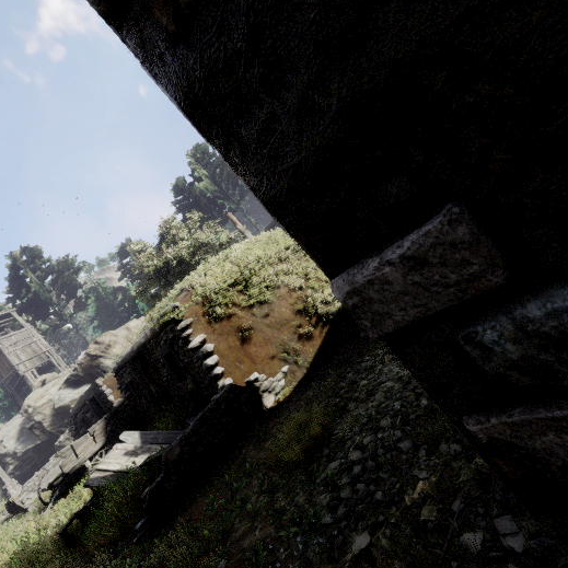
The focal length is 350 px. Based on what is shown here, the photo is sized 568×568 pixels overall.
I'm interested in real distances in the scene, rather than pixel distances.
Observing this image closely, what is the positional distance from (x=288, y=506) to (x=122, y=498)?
4.05 m

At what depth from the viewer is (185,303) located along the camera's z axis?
8.25 metres

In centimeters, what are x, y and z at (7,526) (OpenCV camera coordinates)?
(-1088, 954, 1325)

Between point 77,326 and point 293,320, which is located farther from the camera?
point 77,326

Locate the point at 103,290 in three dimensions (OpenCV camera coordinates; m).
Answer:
(-23.35, 0.85, 44.24)

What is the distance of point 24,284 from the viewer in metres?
36.7

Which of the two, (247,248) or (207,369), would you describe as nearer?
(207,369)

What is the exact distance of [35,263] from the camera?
3730cm

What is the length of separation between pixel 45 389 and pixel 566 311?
96.2 ft

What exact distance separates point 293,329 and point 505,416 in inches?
266

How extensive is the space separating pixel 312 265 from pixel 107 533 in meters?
7.11

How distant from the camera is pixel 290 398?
6966 mm

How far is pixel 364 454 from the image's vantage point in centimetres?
405

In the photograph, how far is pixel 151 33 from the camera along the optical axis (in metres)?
1.64

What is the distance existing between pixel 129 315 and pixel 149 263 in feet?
94.5

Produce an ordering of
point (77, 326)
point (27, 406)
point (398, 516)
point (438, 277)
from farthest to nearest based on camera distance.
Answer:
point (77, 326), point (27, 406), point (398, 516), point (438, 277)

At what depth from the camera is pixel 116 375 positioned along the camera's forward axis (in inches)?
554

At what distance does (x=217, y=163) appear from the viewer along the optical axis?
3816cm

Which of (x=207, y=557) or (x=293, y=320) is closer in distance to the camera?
(x=207, y=557)

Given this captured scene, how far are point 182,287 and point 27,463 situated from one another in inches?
931

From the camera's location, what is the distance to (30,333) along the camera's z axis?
103ft

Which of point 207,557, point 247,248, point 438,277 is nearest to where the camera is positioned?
point 438,277

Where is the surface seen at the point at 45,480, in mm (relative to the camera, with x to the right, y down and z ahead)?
(-8480, 6996, 12048)
